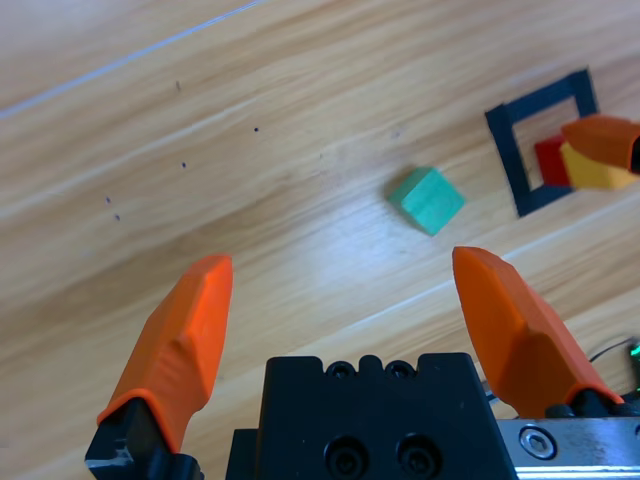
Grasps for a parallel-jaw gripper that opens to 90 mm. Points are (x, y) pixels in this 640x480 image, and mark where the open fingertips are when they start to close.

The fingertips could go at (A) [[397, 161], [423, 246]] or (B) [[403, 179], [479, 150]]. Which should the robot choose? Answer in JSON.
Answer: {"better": "A", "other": "finger_hits_object"}

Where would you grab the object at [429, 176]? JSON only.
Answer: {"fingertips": [[417, 250], [422, 146]]}

